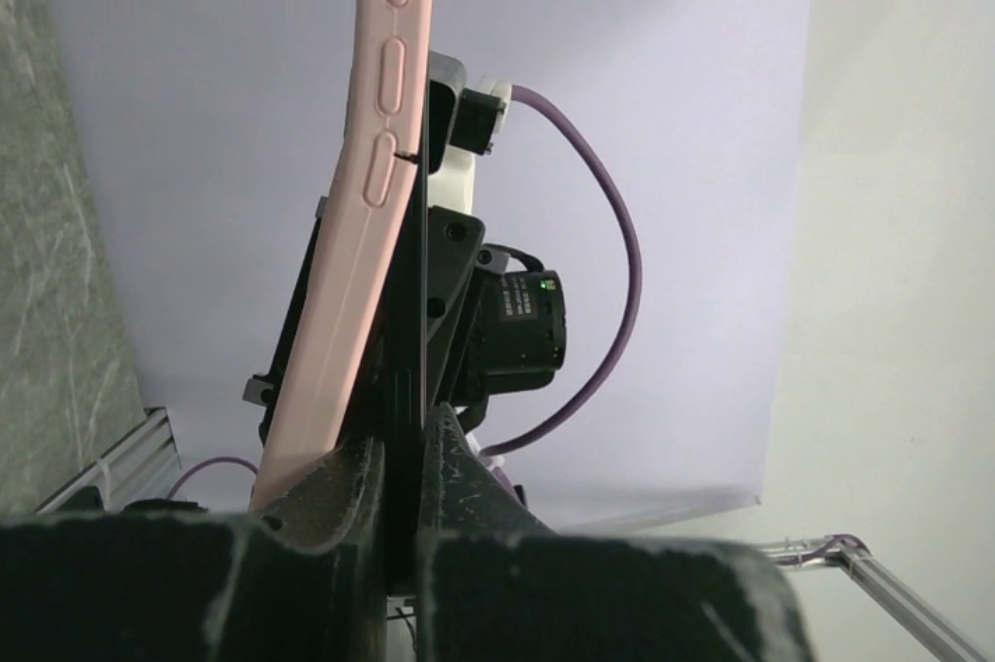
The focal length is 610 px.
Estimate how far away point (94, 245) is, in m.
0.686
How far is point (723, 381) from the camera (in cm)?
87.7
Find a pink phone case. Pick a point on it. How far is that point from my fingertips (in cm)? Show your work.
Where the fingertips would meet: at (415, 410), depth ≈ 14.9 cm
Pink phone case: at (373, 175), depth ≈ 10.0 cm
Ahead = object depth - fingertip depth = 10.0 - 14.9 = -4.9 cm
Right of the fingertips ≈ -0.5 cm
Down from the fingertips ≈ -4.4 cm
Straight-line distance = √(ahead² + right² + down²) = √((-4.9)² + (-0.5)² + (-4.4)²) = 6.6 cm
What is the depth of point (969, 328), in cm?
91.2
